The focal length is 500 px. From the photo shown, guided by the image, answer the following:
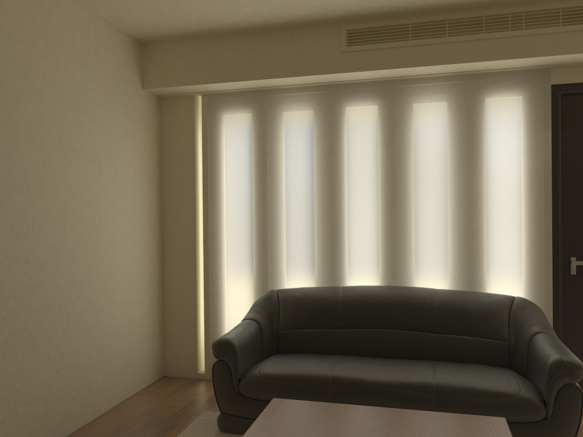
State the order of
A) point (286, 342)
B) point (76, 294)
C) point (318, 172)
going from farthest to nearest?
point (318, 172), point (286, 342), point (76, 294)

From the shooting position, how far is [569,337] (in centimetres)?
386

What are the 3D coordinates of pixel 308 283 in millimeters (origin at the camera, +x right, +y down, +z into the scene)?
(149, 560, 4336)

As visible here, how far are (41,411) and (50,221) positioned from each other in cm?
122

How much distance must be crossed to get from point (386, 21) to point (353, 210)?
150cm

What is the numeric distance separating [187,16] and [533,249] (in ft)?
10.5

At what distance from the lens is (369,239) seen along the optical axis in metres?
4.20

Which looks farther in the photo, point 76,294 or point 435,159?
point 435,159

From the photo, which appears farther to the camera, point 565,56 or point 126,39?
point 126,39

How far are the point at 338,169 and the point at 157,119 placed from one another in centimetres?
175

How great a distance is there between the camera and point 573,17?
12.3 ft

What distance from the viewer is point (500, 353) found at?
3.53m

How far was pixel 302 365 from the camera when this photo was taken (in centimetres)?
345

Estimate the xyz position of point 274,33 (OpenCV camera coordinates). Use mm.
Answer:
(-141, -1500, 4099)

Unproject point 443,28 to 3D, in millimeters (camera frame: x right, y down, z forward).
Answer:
(1182, -1484, 3933)

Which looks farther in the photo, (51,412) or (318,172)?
(318,172)

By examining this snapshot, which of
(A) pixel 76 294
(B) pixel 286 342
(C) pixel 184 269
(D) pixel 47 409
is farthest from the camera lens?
(C) pixel 184 269

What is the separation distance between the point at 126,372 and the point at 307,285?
1650 millimetres

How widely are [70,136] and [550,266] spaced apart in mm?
3647

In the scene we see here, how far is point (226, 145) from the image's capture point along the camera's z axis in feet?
14.8

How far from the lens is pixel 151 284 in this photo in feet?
14.8

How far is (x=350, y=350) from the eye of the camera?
3.79m

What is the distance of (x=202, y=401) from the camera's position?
405 cm
